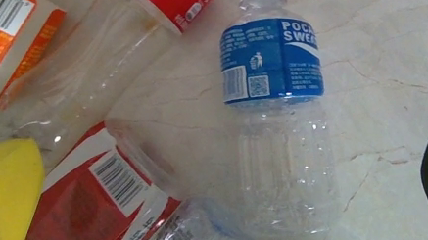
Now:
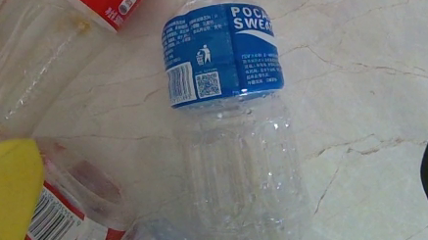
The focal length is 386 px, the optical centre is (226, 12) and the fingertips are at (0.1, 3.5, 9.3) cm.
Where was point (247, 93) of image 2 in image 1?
[291, 97]
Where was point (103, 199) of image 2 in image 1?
[165, 172]
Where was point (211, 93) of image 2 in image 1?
[260, 93]
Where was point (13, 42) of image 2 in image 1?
[100, 38]
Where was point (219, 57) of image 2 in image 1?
[270, 63]
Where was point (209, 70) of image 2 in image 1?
[260, 73]
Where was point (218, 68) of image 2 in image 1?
[268, 72]
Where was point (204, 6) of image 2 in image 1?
[259, 19]
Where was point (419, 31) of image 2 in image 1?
out of view
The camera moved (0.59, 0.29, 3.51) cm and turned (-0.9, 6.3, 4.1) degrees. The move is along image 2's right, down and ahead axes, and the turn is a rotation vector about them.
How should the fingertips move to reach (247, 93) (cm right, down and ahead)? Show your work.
In image 1: (291, 97)
Lens distortion: small
Without the rotation = (291, 97) rotated by (0.9, -6.3, -4.1) degrees = (253, 86)
Disparity in y = 86 − 93 = -7 px, too small to triangulate
Estimated depth ≈ 18.7 cm
Right of the camera = (x − centre x) × depth ÷ focal length = (247 − 226) × 18.7 ÷ 386 = 1.0 cm
Down from the camera = (y − centre y) × depth ÷ focal length = (93 − 12) × 18.7 ÷ 386 = 3.9 cm
Offset = (right, down, depth) − fingertips = (1.0, 3.9, 18.7) − (0.1, 3.5, 9.3) = (0.9, 0.4, 9.4) cm
If I closed now, would that point be between the fingertips? no
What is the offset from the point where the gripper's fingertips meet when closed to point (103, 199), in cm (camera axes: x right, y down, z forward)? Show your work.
In image 1: (165, 172)
Lens distortion: small
Without the rotation = (165, 172) rotated by (0.9, -6.3, -4.1) degrees = (133, 174)
Disparity in x = 133 − 103 = 30 px
Pixels from centre = 133 − 226 = -93 px
Depth = (focal length × move right − pixels from centre × move ahead) ÷ disparity = (386 × 0.59 − (-93) × 3.51) ÷ 30 = (227.74 − (-326.43)) ÷ 30 = 554.17 ÷ 30 = 18.5 cm
Right of the camera ≈ -6.0 cm
Down from the camera ≈ 9.1 cm
Offset = (right, down, depth) − fingertips = (-6.0, 9.1, 18.5) − (0.1, 3.5, 9.3) = (-6.1, 5.6, 9.2) cm
If I closed now, would that point be between the fingertips? no
